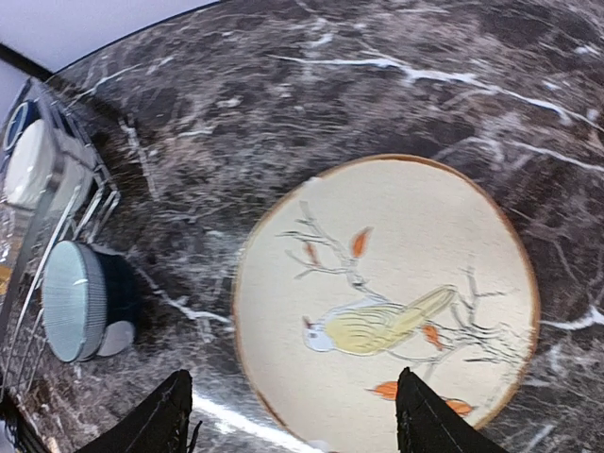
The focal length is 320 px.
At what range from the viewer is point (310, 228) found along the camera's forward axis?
22.6 cm

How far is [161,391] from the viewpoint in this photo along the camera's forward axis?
77 millimetres

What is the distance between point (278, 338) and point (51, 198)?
8.76 inches

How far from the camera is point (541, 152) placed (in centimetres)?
18.3

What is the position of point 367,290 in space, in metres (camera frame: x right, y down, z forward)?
(0.049, 0.041, 0.205)

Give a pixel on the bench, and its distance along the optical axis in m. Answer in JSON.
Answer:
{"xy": [377, 85], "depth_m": 0.243}

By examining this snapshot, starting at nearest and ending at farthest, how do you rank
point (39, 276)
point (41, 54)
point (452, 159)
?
point (452, 159), point (39, 276), point (41, 54)

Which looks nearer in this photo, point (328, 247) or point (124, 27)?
point (328, 247)

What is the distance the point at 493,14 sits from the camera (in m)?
0.213

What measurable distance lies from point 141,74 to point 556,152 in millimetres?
481

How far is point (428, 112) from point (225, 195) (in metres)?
0.183

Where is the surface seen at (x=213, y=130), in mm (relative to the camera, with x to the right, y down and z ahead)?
(-77, -94, 300)

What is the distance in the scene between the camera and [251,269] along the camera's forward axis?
0.227 metres

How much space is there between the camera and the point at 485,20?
0.707 feet

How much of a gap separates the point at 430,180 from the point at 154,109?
1.049 feet

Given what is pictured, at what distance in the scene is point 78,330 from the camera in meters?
0.259

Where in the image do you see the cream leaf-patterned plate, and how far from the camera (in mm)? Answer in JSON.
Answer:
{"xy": [387, 293], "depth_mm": 199}

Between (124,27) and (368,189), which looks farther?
(124,27)

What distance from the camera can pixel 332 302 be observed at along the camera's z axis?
0.212 meters
